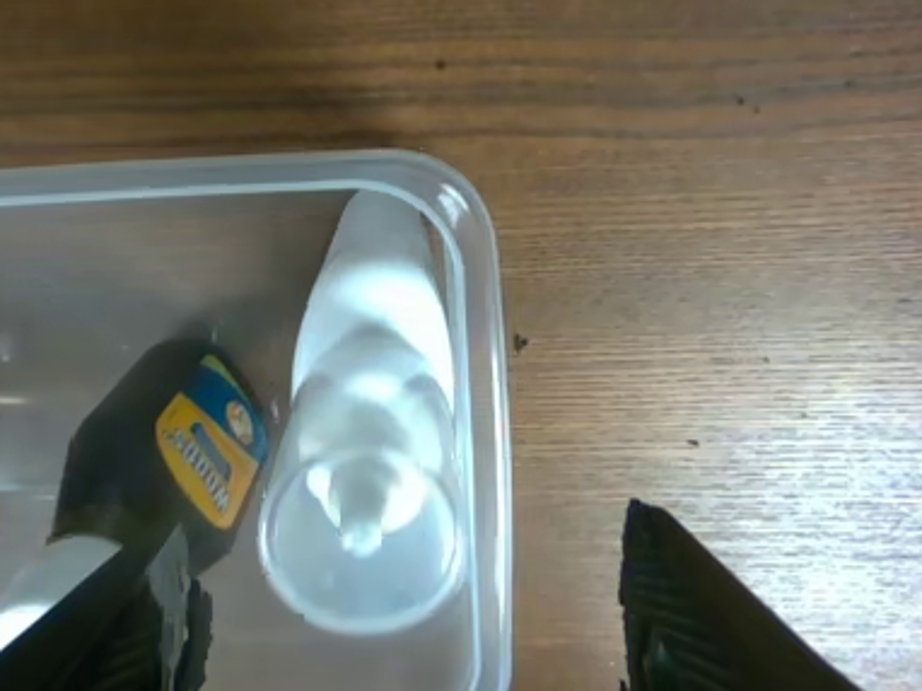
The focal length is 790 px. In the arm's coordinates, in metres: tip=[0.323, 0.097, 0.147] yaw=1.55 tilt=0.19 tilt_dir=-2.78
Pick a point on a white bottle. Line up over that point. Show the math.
White bottle: at (358, 520)
Where the gripper would land: (390, 432)
Gap right in the image ≈ -0.005 m
Gap up in the image ≈ -0.012 m
Image right, in the arm's axes = (cos(yaw), sin(yaw)) = (cos(1.55), sin(1.55)) = (0.021, 1.000)
Image up, in the arm's axes = (-sin(yaw), cos(yaw)) = (-1.000, 0.021)
Move = gap right × image right + gap up × image up = -0.005 × (0.021, 1.000) + (-0.012) × (-1.000, 0.021) = (0.012, -0.005) m
Target = tip + move = (0.323, 0.097) + (0.012, -0.005) = (0.335, 0.092) m
Distance to move = √(0.012² + (-0.005)²) = 0.013 m
Lined up before moving (within 0.02 m)? 0.013 < 0.02, so yes
